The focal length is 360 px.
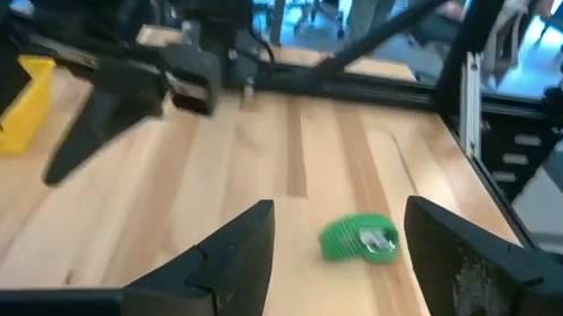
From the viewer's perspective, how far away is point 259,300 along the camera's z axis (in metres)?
0.086

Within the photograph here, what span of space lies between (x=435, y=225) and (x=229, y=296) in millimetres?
50

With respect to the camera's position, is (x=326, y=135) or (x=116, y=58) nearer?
(x=116, y=58)

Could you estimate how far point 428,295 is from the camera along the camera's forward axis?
8.8 cm

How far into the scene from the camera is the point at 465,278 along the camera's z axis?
0.071 meters

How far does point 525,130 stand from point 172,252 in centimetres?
58.5

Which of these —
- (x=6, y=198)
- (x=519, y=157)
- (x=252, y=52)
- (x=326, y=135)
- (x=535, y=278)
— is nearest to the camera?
(x=535, y=278)

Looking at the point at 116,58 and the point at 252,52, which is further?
the point at 252,52

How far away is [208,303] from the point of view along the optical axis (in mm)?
56

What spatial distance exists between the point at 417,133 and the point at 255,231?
0.481 m

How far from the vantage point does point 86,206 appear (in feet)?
1.130

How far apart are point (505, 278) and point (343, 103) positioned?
50.8 centimetres

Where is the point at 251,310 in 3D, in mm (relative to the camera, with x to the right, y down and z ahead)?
(-6, 33, 80)

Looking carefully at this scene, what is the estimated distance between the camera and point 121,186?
0.369 meters

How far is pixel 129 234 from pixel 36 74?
239 millimetres

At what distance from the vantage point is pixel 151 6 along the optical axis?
0.251 metres

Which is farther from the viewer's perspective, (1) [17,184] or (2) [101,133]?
(1) [17,184]

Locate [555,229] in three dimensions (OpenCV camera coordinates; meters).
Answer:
(1.227, 0.320, 1.526)

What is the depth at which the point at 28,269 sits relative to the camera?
11.48 inches

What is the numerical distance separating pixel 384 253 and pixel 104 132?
0.248 meters

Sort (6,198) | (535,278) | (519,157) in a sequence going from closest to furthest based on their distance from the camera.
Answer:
(535,278), (6,198), (519,157)

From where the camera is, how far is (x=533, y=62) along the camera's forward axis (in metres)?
2.933

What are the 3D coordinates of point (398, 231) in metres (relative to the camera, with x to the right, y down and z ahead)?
(0.120, 0.075, 0.365)
